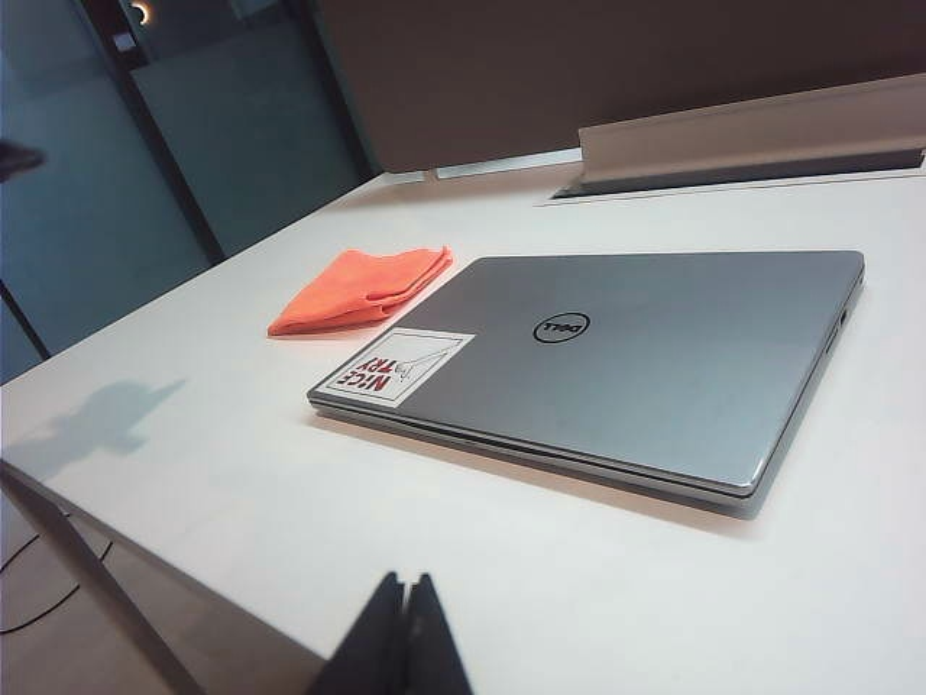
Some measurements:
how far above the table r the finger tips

0.160 metres

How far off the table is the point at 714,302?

0.019 metres

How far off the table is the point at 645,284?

0.019 metres

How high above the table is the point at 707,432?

0.017 metres

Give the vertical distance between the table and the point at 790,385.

0.017 metres

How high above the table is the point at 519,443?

0.015 metres

